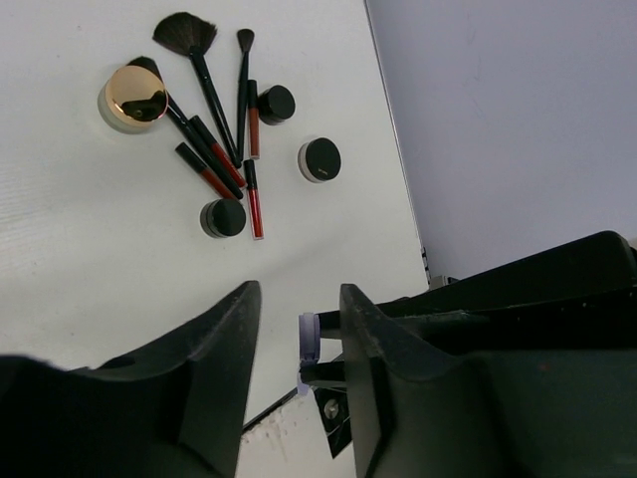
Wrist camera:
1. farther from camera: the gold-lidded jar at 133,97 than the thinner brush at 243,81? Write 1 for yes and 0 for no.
0
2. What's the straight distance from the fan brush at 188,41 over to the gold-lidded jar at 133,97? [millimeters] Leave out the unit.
127
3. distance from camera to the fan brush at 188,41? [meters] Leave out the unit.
0.451
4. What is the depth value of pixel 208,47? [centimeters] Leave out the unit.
47.3
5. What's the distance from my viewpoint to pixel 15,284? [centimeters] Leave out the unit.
34.1
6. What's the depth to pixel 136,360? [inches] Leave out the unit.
2.9
